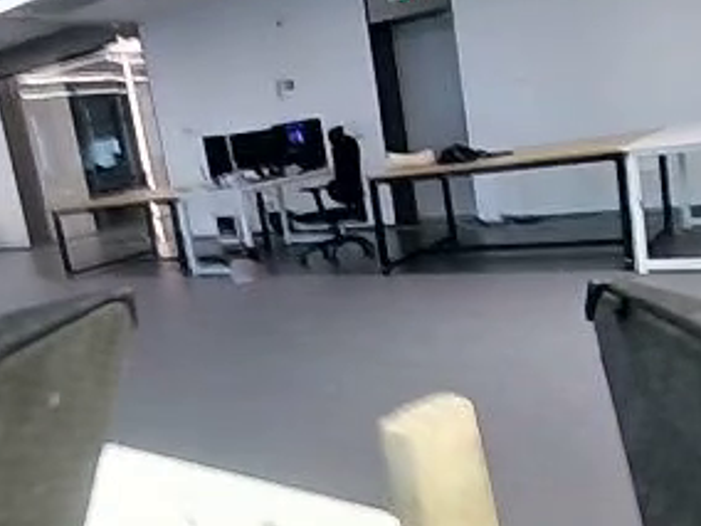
(1) What's the camera's distance to pixel (x=680, y=492)? Reply in plain English.
Solution: Looks like 7.7 centimetres.
(2) How far from the camera would you say pixel (x=38, y=438) is? Reply in plain English.
Solution: 7.8 centimetres, roughly.
(3) Depth estimate for pixel (x=255, y=522), please. Reply in plain English.
Solution: It's 60.0 centimetres away.
(4) What depth would a depth sensor at the camera report for pixel (x=62, y=482)? Reply in plain English.
Solution: I'd say 8.2 centimetres.
(5) What's the straight distance from pixel (x=255, y=522) over to pixel (x=680, y=492)? Reply in plain English.
Solution: ~56.1 centimetres
(6) What distance separates pixel (x=62, y=482) from pixel (x=38, y=438)? Reply in plain English.
Solution: ~0.7 centimetres
